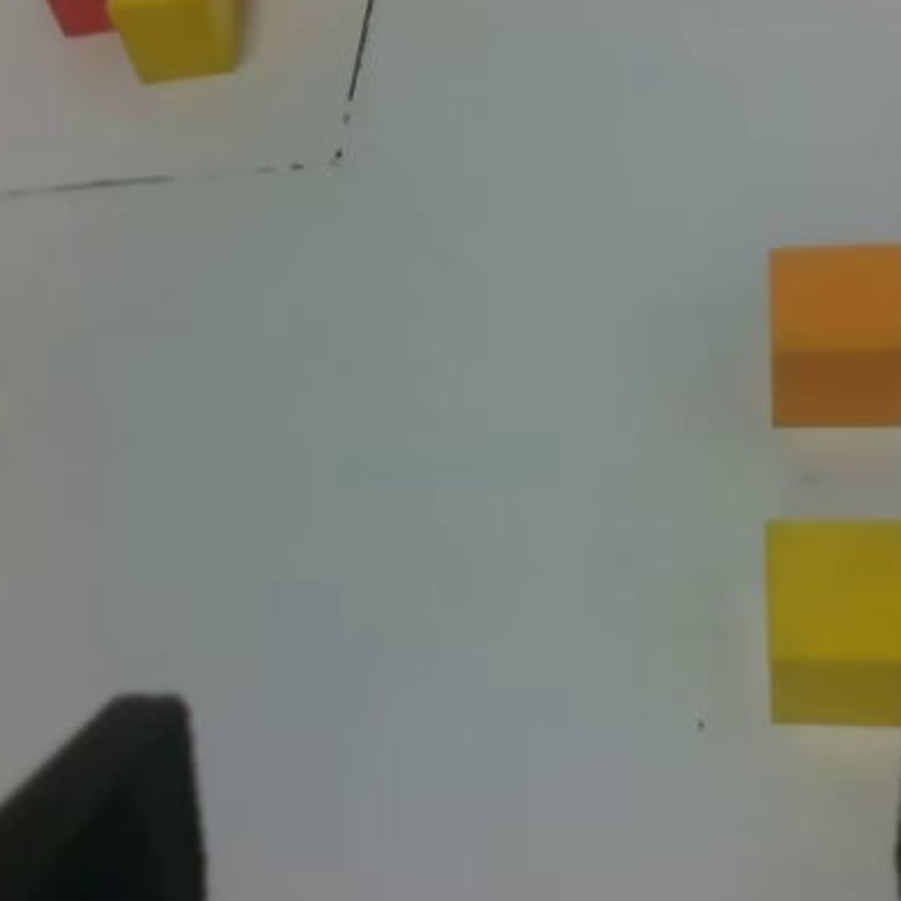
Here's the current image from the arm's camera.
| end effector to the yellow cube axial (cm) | 20.1 |
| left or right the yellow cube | right |
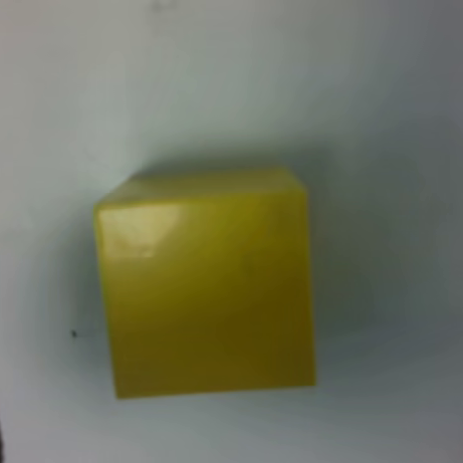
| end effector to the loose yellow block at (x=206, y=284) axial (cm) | 0.6 |
